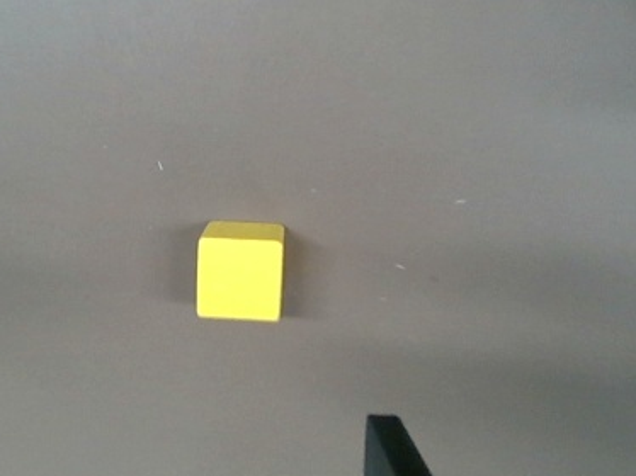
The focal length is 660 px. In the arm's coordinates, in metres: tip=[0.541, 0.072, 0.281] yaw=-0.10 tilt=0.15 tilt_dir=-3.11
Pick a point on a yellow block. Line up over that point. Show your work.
Yellow block: pixel (238, 252)
Going straight down, the gripper lands at: (260, 237)
Error right in the image ≈ -0.012 m
Error up in the image ≈ -0.009 m
Image right, in the arm's axes = (cos(yaw), sin(yaw)) = (cos(-0.10), sin(-0.10)) = (0.995, -0.100)
Image up, in the arm's axes = (-sin(yaw), cos(yaw)) = (0.100, 0.995)
Move = error right × image right + error up × image up = -0.012 × (0.995, -0.100) + (-0.009) × (0.100, 0.995) = (-0.013, -0.008) m
Goal = tip + move = (0.541, 0.072) + (-0.013, -0.008) = (0.528, 0.064) m
Length of the move = √((-0.013)² + (-0.008)²) = 0.015 m
Lined up before moving (within 0.02 m)? 0.015 < 0.02, so yes
